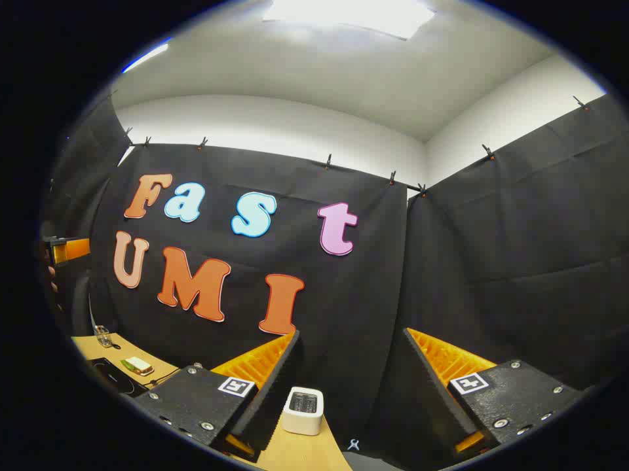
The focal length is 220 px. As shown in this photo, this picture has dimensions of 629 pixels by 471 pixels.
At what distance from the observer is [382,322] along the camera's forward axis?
30.01 inches

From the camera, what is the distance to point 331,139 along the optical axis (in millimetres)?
2150

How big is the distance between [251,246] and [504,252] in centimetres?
92.6

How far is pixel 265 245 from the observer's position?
895mm

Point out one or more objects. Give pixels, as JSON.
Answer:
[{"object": "white toaster", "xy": [303, 410]}]

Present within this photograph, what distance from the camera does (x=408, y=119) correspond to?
203.1 cm

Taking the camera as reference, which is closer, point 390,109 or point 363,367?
point 363,367

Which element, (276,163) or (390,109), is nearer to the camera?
(276,163)

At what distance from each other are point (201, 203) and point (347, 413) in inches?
51.80

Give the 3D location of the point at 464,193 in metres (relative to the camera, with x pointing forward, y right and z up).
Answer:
(0.659, 0.556, 0.200)

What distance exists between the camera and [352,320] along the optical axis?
2.588 feet

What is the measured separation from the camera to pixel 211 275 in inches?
33.12

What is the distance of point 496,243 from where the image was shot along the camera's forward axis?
46.9 cm

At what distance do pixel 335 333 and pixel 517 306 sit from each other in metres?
0.671

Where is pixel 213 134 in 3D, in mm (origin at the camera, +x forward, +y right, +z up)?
(1944, -1138, 1277)

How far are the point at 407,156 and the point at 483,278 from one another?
7.016ft

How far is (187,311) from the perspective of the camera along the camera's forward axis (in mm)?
782
